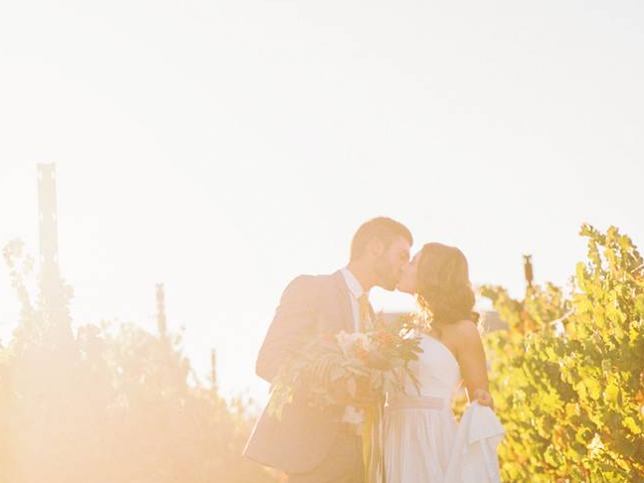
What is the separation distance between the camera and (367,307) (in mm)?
6560

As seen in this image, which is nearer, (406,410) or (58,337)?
(406,410)

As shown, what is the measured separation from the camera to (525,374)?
12498mm

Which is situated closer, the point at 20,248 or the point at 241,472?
the point at 20,248

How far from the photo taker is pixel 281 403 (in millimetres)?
5964

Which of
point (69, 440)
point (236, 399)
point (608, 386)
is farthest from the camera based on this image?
point (236, 399)

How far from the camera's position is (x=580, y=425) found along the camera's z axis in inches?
370

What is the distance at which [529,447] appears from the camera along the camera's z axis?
12.6 meters

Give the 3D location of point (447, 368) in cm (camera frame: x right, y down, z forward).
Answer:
(74, 74, 656)

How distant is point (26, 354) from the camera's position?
413 inches

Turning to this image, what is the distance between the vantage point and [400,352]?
611cm

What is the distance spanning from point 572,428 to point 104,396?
4.47 m

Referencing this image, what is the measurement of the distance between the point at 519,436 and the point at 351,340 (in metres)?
8.09

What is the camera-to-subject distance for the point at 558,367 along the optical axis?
468 inches

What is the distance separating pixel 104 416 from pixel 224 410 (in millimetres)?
10467

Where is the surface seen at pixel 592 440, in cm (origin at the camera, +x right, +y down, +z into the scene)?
(216, 159, 890)

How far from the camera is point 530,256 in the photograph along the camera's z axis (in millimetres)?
16205

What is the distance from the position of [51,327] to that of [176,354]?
17042mm

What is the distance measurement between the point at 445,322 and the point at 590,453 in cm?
269

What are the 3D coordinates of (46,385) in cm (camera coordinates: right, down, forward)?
(-257, 134, 1044)

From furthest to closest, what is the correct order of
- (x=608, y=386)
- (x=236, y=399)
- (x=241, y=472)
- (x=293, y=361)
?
(x=236, y=399)
(x=241, y=472)
(x=608, y=386)
(x=293, y=361)

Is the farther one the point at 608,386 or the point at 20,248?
the point at 20,248

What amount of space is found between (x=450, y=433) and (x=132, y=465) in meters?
5.13
